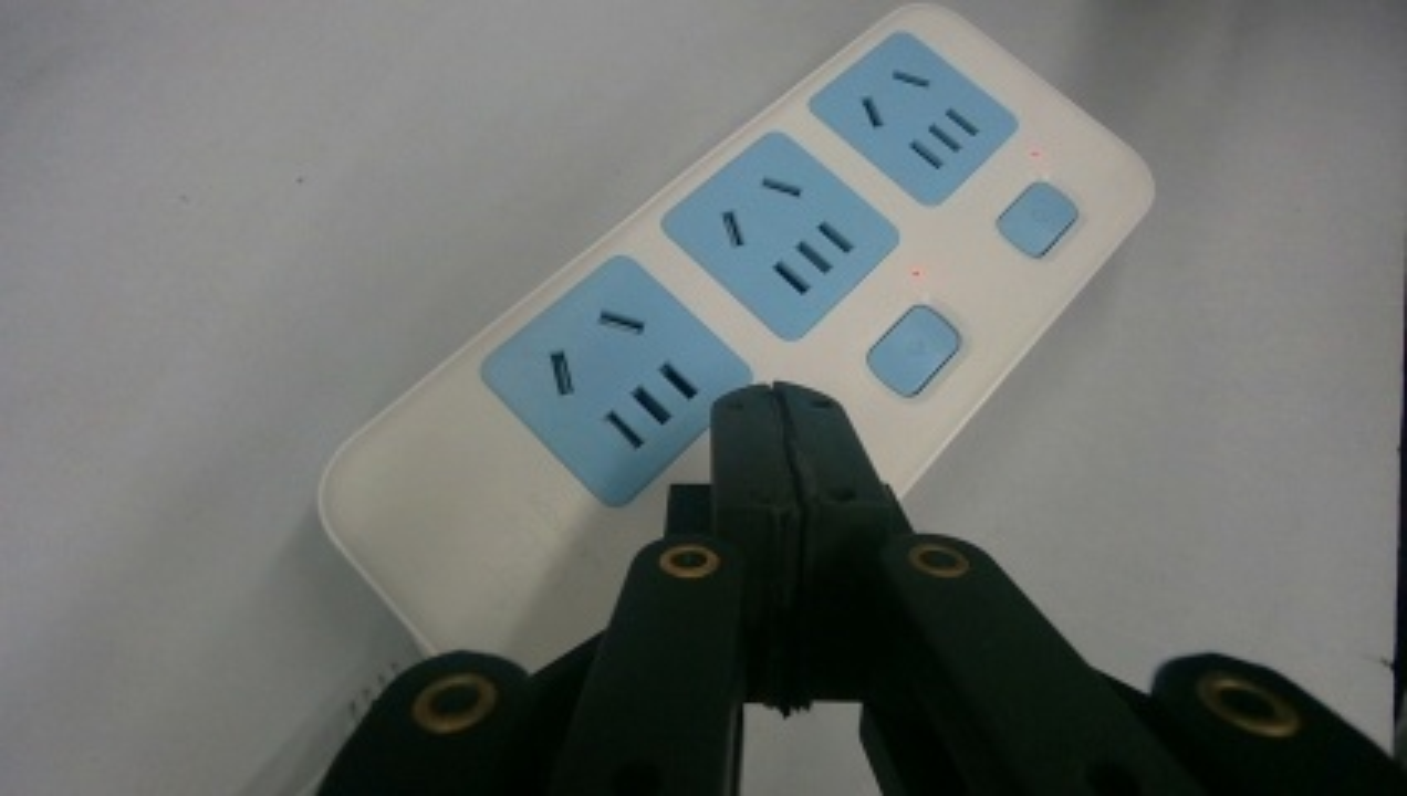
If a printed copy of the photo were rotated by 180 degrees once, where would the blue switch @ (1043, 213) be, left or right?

left

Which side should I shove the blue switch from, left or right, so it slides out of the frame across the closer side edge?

left

